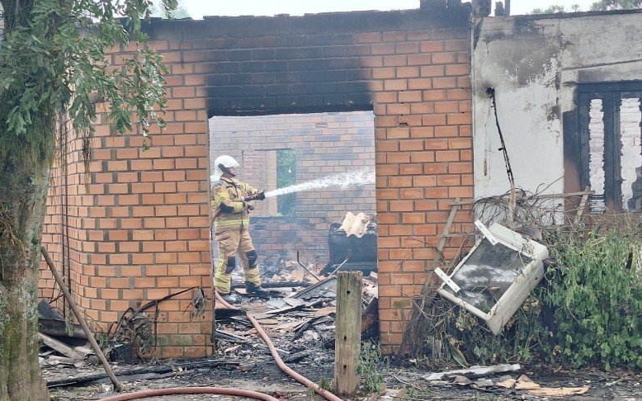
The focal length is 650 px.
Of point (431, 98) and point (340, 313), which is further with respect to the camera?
point (431, 98)

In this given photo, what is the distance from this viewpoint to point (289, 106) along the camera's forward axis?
636 centimetres

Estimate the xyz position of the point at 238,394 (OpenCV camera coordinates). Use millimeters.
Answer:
(-631, 1494, 4990)

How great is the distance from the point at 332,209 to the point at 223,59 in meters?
8.85

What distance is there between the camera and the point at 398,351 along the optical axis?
6.33m

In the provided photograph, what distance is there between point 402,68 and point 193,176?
7.52 feet

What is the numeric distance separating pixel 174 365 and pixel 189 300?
0.63 m

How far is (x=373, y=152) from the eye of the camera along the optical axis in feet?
48.7

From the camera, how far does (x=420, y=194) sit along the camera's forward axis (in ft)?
20.5

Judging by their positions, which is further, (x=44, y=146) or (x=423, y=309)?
(x=423, y=309)

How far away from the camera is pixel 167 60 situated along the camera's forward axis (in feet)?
20.9

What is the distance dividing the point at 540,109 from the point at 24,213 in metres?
4.55

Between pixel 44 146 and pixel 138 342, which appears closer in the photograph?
pixel 44 146

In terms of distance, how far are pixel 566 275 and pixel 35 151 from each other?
14.2ft

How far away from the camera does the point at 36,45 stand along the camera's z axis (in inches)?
152

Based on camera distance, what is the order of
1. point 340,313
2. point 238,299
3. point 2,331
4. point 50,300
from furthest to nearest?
point 238,299
point 50,300
point 340,313
point 2,331

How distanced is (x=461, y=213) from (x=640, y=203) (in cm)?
169

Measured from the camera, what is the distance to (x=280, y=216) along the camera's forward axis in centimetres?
1531

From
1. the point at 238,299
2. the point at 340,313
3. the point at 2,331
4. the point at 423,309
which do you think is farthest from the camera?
the point at 238,299

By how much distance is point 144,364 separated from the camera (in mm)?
6264

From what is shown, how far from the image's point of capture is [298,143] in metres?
15.2

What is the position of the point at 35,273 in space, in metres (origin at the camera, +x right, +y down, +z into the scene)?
(-1.94, 0.50, 4.40)

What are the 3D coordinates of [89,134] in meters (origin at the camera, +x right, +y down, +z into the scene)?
(-1.74, -0.49, 4.89)
